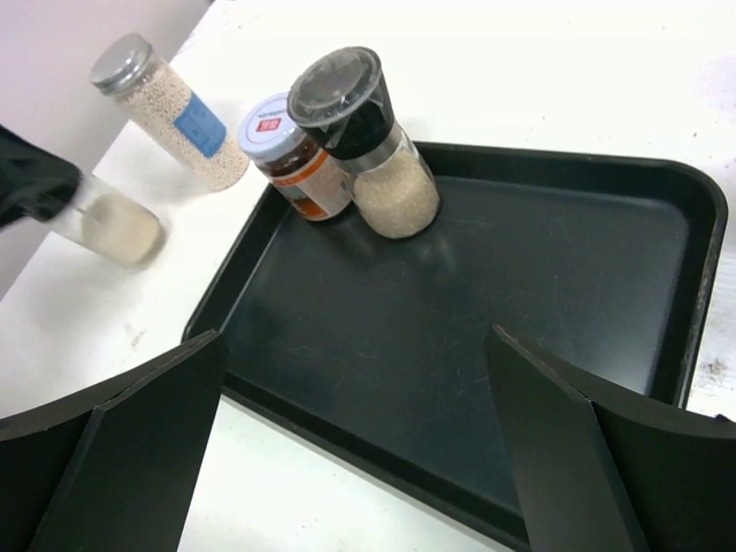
<question>which way to nudge the arm for the grey-lidded jar seen at (129, 74), left or right
[a] left [b] right</question>
<answer>a</answer>
<question>how far forward along the gripper's axis is the black tray seen at (353, 330) relative to the finger tips
[a] 2 inches [b] 4 inches</question>
<answer>b</answer>
<question>How far into the scene is the grey-lidded jar seen at (129, 74), counting from the camera?
[a] 23 inches [b] 14 inches [c] 38 inches [d] 61 inches</question>
<answer>b</answer>
